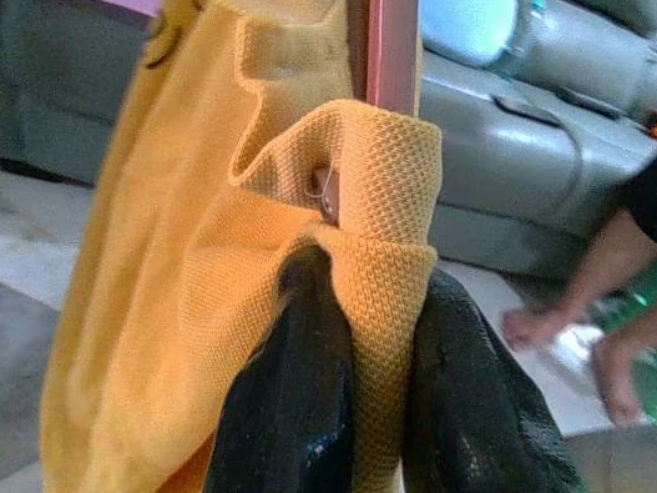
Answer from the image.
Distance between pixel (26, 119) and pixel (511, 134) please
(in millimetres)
910

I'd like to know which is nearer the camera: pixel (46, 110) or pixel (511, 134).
pixel (46, 110)

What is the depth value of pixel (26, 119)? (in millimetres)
868

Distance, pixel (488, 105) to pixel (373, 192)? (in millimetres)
1069

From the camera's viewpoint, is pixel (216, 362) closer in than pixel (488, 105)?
Yes.

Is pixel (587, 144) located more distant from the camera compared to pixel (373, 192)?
Yes.

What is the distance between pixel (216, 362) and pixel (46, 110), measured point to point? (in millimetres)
916

